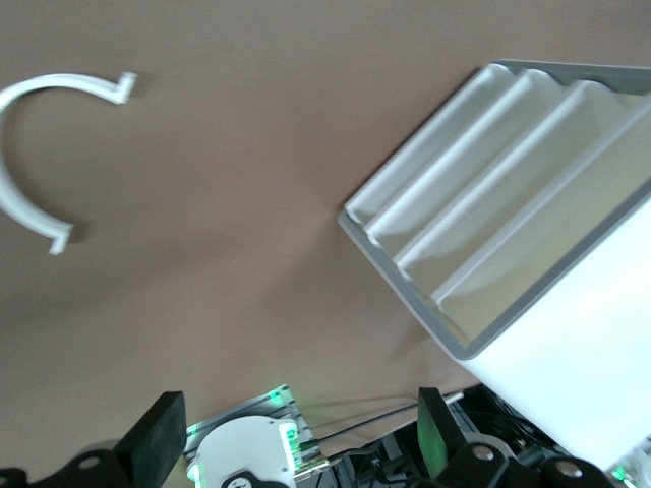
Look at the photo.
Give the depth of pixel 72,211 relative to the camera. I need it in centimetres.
Depth: 41 cm.
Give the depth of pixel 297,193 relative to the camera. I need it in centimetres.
Depth: 48 cm.
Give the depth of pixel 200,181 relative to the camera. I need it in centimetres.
Depth: 44 cm.
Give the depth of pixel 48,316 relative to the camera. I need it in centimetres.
Depth: 45 cm.
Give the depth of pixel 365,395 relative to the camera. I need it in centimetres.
Depth: 71 cm.
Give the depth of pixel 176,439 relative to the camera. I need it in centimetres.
Depth: 14 cm.
